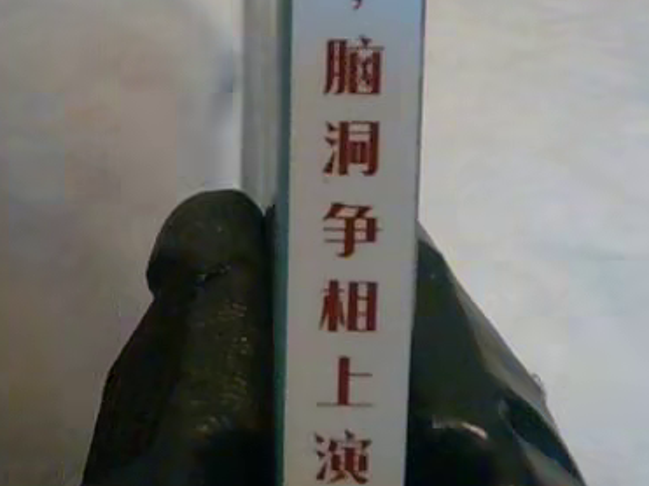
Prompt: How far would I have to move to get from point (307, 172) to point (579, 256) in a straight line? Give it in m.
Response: 0.362 m.

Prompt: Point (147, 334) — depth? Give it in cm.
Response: 6.9 cm.

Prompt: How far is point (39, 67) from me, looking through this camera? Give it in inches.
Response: 11.1 in.

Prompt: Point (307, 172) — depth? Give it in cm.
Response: 5.9 cm.

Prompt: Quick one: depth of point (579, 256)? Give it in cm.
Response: 39.5 cm.

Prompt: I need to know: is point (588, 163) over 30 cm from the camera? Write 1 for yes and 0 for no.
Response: 1

